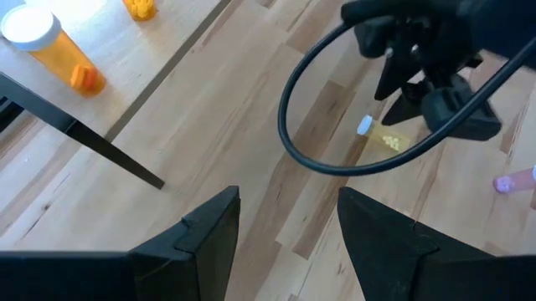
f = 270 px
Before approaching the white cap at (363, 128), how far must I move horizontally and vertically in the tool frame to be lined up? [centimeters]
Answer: right 11.6cm, then down 3.8cm
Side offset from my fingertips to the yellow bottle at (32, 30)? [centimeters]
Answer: left 14.0cm
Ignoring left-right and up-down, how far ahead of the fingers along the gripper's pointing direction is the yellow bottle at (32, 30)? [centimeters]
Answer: 6.4cm
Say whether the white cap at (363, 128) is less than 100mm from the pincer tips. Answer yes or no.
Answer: no
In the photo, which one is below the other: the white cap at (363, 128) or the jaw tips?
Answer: the jaw tips
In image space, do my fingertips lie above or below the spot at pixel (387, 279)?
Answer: above
